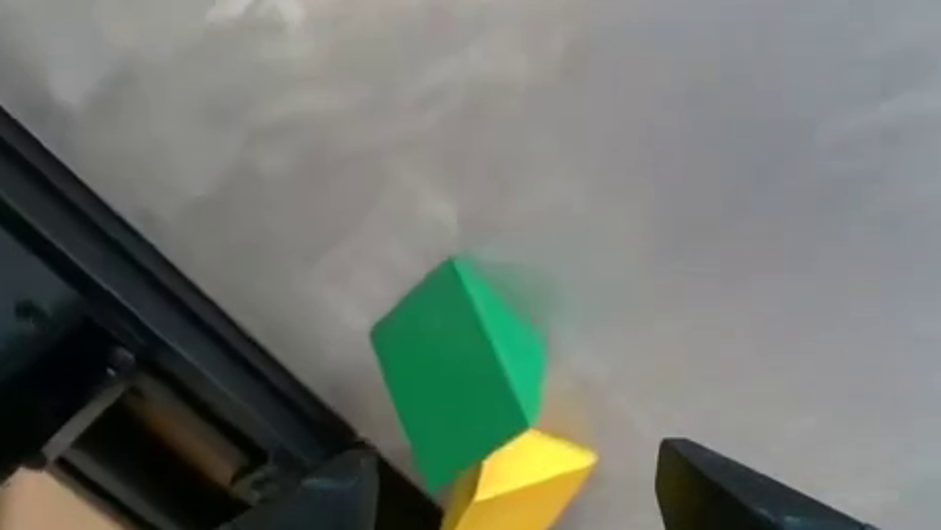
The green block at <460, 369> measures 0.03 m across.
The distance between the camera and the green block at <460, 369> comes out to 0.14 m.
The yellow block at <510, 496> appears at a camera distance of 0.15 m.
The vector from the yellow block at <510, 496> to the green block at <460, 369> has a length of 0.03 m.
